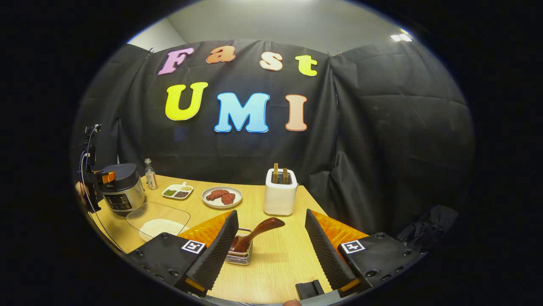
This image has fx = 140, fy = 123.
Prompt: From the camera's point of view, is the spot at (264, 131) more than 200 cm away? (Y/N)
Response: N

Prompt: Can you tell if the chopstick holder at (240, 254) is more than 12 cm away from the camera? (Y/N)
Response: Y

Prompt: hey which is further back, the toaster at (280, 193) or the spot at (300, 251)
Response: toaster at (280, 193)

